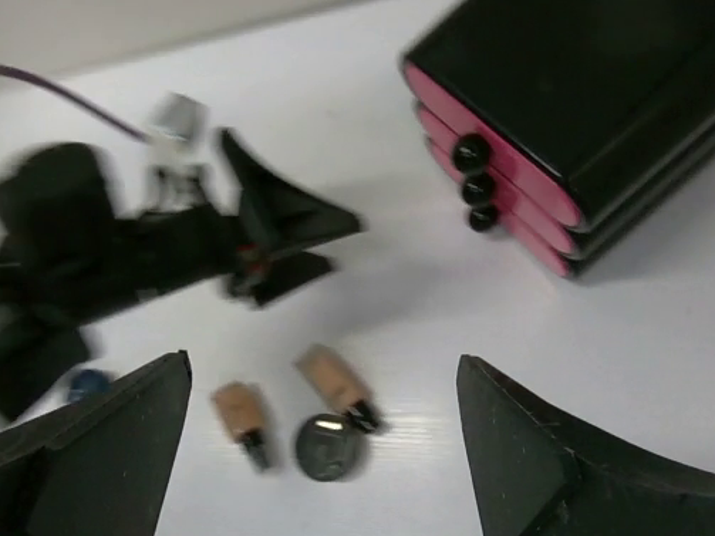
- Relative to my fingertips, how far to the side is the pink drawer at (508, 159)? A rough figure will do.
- From here, 121 millimetres right.
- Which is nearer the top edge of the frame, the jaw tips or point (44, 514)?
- The jaw tips are nearer the top of the frame than point (44, 514).
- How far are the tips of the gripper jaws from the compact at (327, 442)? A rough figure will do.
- Close to 380 millimetres.
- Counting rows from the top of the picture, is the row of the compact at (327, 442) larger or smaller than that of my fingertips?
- The row number is larger for the compact at (327, 442).
